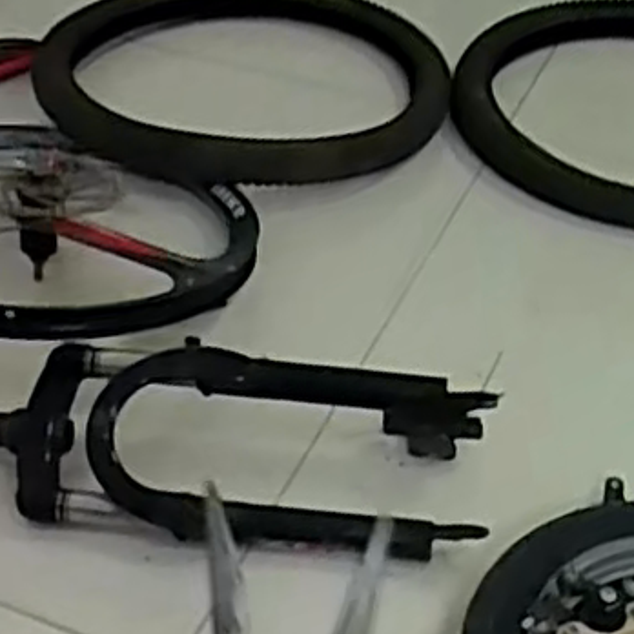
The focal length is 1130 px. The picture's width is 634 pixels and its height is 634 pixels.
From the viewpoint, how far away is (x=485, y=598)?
0.772 m

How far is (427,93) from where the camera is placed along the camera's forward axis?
139.9 centimetres

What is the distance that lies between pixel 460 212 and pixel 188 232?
302 mm

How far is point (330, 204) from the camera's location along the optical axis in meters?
1.235

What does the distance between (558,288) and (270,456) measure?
1.304 ft

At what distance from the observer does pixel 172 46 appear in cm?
148.1

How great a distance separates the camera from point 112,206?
109.7 centimetres

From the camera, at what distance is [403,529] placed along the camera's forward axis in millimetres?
842

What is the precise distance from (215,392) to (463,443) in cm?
21.0

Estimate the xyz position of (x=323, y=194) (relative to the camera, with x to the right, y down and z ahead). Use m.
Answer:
(0.007, -0.133, 1.237)

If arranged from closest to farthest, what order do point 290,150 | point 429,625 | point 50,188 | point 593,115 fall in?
point 429,625
point 50,188
point 290,150
point 593,115

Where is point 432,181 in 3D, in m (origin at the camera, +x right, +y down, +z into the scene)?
(0.132, -0.154, 1.287)

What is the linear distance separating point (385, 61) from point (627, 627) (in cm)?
96.8

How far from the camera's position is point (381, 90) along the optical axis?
147.6cm

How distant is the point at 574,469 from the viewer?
3.031ft

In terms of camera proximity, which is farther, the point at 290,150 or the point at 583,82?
the point at 583,82

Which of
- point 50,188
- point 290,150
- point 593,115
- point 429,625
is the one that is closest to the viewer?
point 429,625

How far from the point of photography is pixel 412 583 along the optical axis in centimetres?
85.0

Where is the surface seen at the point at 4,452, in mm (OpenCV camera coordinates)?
(-251, 109, 911)

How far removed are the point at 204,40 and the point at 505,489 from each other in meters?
0.826

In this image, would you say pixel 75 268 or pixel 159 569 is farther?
pixel 75 268

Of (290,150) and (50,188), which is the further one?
(290,150)

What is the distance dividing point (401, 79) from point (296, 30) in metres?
0.159
